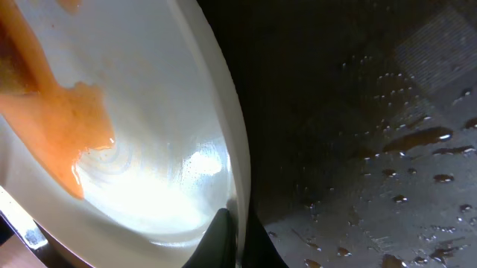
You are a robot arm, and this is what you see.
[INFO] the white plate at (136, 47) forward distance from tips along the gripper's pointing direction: 17 millimeters.
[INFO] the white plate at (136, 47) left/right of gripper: Left.
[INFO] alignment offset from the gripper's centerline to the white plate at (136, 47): Left by 35 millimeters, up by 63 millimeters.
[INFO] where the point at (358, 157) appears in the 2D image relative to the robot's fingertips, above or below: Above.
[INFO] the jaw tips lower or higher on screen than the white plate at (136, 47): Lower.
